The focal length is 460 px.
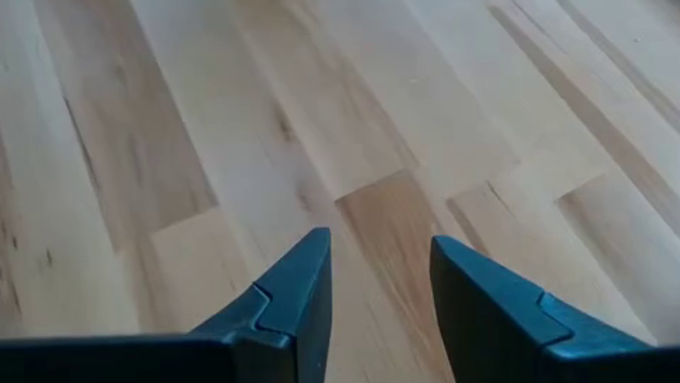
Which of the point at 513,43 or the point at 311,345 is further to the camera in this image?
the point at 513,43

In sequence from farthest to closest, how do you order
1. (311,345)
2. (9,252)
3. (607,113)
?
(607,113), (9,252), (311,345)

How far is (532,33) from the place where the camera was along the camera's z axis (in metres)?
0.251

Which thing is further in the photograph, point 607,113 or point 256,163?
point 607,113

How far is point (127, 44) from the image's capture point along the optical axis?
224 millimetres

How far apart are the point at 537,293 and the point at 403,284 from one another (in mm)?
113

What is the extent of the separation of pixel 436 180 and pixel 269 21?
12.0 cm

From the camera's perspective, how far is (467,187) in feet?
0.680

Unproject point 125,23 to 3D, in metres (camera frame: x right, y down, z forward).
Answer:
(-0.109, -0.085, 0.230)

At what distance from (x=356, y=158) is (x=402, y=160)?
2.1 centimetres

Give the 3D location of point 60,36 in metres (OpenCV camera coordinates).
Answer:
(-0.137, -0.076, 0.223)

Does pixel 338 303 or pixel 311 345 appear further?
pixel 338 303

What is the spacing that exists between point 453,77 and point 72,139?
182 millimetres

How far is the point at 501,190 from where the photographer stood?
208 mm

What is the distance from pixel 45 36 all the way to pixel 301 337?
23.0 centimetres

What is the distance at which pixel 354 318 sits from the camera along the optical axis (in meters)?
0.179

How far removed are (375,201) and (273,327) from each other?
140 millimetres

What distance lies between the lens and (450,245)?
98mm

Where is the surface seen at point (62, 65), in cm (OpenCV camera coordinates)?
(-13.1, -6.0, 21.6)

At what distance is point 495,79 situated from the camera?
23.5cm

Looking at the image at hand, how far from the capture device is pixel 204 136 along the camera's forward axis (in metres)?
0.207

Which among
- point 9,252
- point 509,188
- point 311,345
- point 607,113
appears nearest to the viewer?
point 311,345

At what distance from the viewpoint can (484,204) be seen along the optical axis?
0.204 metres
